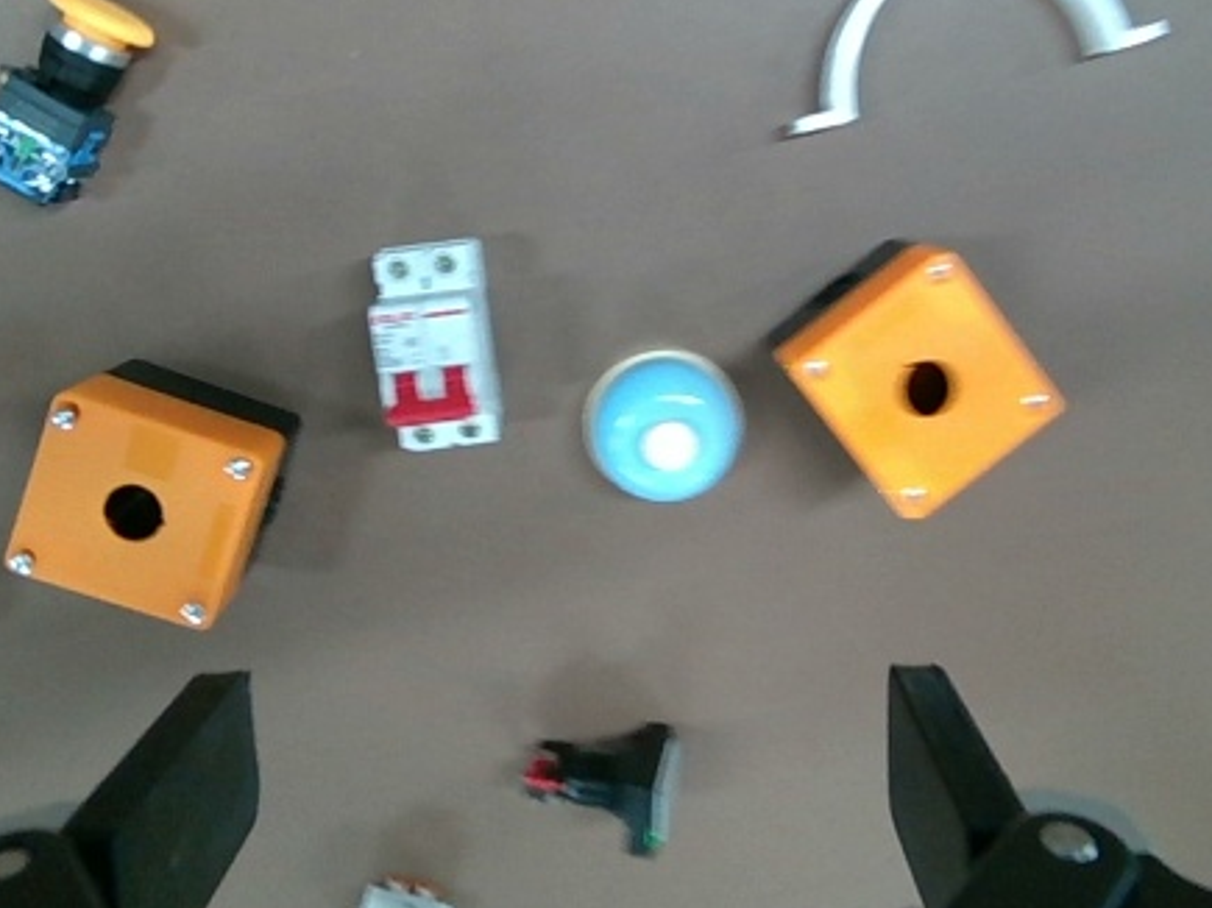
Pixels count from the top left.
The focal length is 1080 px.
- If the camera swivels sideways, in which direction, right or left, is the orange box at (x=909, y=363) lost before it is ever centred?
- left
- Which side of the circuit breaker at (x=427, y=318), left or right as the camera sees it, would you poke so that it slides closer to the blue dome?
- left
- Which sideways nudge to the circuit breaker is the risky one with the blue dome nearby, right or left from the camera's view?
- right
